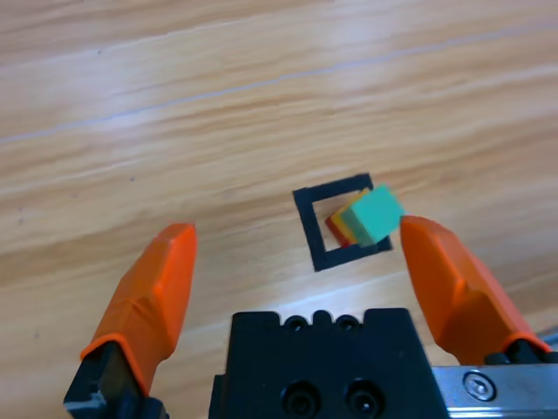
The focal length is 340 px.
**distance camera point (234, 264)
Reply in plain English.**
I'd say 41.1 cm.

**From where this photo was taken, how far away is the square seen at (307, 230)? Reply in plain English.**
Around 42.4 cm.

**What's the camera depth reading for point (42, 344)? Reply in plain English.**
38.2 cm or so.

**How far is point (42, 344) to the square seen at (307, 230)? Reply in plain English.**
It's about 33.0 cm.

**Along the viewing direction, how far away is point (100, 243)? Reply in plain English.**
Maybe 40.7 cm.

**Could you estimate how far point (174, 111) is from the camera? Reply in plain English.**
It's about 44.5 cm away.

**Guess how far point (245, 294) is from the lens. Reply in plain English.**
I'd say 40.5 cm.

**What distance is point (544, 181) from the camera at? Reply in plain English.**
Somewhere near 45.4 cm.

